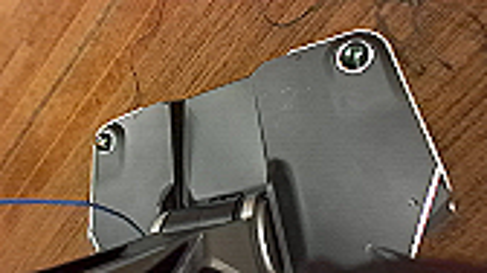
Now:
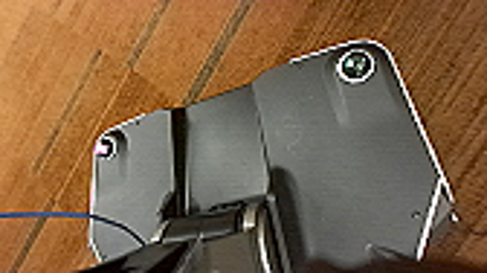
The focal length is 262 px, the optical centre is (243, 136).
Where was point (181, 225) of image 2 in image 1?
[180, 215]
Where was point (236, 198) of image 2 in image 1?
[235, 190]
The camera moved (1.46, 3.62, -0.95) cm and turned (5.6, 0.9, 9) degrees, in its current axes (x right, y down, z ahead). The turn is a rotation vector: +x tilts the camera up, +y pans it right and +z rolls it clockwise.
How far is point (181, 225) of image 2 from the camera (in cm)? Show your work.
Same point in image 1: (180, 215)
Lens distortion: small
Corrected for the turn = (180, 215) rotated by (-5.6, -0.9, -9) degrees = (189, 254)
Shift in y = 254 − 225 = 29 px
Pixels from centre = 254 − 136 = 118 px
Depth = (focal length × move down − pixels from centre × move ahead) ÷ shift = (262 × 3.62 − 118 × (-0.95)) ÷ 29 = (948.44 − (-112.1)) ÷ 29 = 1060.54 ÷ 29 = 36.6 cm
